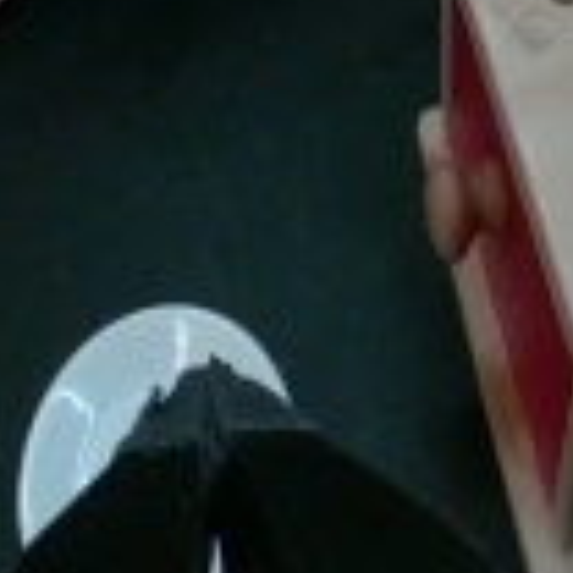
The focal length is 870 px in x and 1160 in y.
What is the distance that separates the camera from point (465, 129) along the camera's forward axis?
28.8 cm

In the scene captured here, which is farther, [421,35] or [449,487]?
[421,35]

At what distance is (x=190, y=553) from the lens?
8.9cm

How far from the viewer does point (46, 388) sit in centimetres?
32.5

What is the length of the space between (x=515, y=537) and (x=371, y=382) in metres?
0.06

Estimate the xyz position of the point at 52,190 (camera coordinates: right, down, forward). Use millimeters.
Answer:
(-102, -32, 370)

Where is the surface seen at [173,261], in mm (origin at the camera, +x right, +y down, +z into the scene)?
(-45, -7, 342)

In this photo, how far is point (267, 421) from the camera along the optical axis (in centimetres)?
11.9

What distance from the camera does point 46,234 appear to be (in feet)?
1.18

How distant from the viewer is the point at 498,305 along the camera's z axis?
0.29 meters

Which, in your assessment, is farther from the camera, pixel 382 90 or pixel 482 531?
pixel 382 90

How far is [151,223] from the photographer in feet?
1.16

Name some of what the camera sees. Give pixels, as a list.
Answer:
- white plate (123, 421)

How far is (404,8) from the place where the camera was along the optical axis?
1.250 feet

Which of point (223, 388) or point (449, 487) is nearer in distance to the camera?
point (223, 388)

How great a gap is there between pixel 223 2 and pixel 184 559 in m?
0.34

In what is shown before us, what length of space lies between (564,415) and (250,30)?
21.1 cm

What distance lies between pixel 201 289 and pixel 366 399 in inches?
2.89
